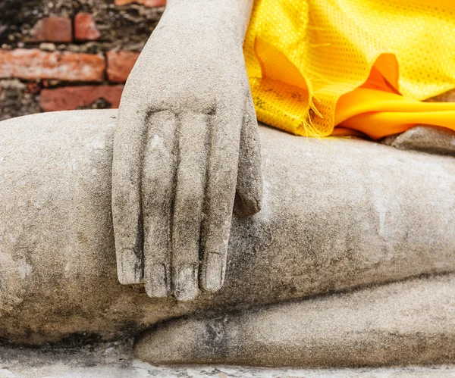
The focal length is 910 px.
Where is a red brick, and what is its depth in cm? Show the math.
Pixel: (79, 97)
Edges: (39, 101), (121, 92)
Apparent span = √((121 − 39)² + (101 − 92)²) = 82 px
Actual span ≈ 20.0 cm
Depth = focal length × actual span / apparent span = 910 × 20.0 / 82 = 222.0 cm
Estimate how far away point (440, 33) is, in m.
1.618
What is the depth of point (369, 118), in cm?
152.7
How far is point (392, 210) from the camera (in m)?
1.393
